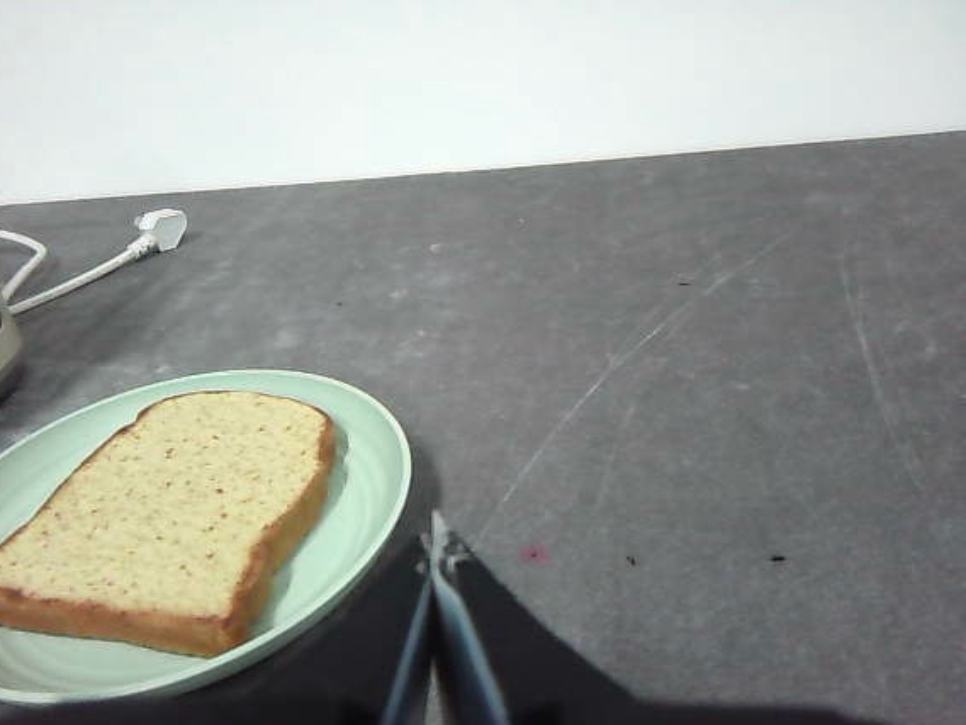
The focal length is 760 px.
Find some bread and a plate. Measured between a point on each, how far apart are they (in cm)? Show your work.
Bread: at (157, 550), depth ≈ 29.2 cm
Plate: at (9, 666), depth ≈ 27.2 cm
Offset in the image plane ≈ 5.8 cm
Depth offset = 29.2 - 27.2 = 2.0 cm
Distance = sqrt(offset in the image plane^2 + depth offset^2) = sqrt(5.8^2 + 2.0^2) = 6.1 cm
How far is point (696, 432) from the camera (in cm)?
35.1
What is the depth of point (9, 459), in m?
0.351
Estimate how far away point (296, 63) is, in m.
0.699
